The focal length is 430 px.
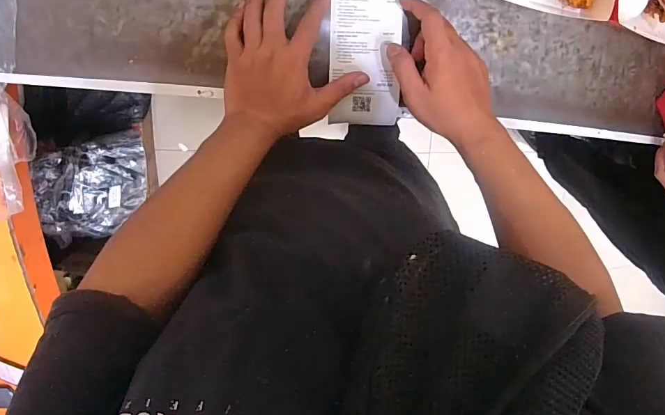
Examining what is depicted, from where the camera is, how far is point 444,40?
0.388m

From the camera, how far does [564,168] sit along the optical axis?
3.649ft

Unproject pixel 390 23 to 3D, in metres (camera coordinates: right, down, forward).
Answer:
(0.065, -0.198, 0.434)

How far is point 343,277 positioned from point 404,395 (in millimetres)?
103

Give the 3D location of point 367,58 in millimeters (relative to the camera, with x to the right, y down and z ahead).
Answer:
(39, -163, 451)

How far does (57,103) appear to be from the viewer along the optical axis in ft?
3.657

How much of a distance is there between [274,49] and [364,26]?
0.105 metres

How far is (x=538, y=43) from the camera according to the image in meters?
0.454

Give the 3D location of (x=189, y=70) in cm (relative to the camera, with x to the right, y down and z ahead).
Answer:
(-16.1, -15.0, 44.4)

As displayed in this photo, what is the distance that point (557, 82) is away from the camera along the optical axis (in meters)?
0.478

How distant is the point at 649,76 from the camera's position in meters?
0.483

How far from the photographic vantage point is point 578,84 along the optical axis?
0.481 metres

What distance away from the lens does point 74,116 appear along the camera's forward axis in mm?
1117

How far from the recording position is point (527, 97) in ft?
1.594
